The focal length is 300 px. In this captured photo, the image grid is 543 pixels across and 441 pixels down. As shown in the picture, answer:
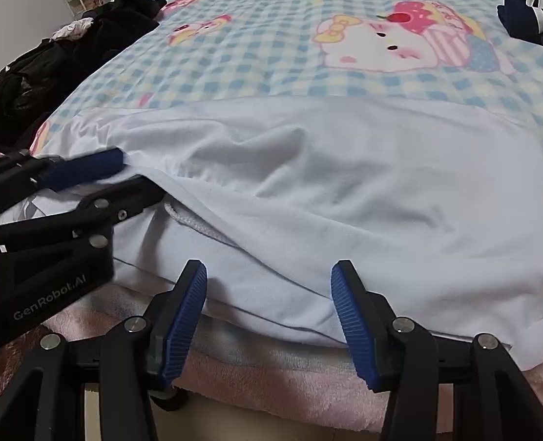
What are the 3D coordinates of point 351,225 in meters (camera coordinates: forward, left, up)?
(0.128, -0.035, -0.002)

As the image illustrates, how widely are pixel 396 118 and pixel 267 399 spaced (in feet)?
0.54

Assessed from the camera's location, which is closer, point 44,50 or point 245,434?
point 44,50

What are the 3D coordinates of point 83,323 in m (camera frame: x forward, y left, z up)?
(0.186, 0.141, -0.082)

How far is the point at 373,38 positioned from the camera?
0.26 meters

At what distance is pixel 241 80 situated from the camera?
26.3 centimetres

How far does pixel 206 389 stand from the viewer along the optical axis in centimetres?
15.9

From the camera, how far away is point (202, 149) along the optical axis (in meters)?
0.16

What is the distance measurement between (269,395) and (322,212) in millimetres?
102

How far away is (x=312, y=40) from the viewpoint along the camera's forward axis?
283 mm

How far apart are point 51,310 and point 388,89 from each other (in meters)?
0.24

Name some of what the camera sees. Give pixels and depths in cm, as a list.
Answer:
- checked blanket (268, 43): 29.8 cm
- white garment (316, 195): 13.7 cm

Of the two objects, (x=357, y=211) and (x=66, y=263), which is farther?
(x=357, y=211)

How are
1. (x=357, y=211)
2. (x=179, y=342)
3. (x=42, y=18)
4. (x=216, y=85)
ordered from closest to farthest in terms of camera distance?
1. (x=179, y=342)
2. (x=357, y=211)
3. (x=216, y=85)
4. (x=42, y=18)

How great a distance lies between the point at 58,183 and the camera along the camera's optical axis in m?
0.14

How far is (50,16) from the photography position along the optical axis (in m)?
1.53

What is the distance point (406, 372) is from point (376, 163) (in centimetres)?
9.4

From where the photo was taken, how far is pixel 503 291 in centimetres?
9.1
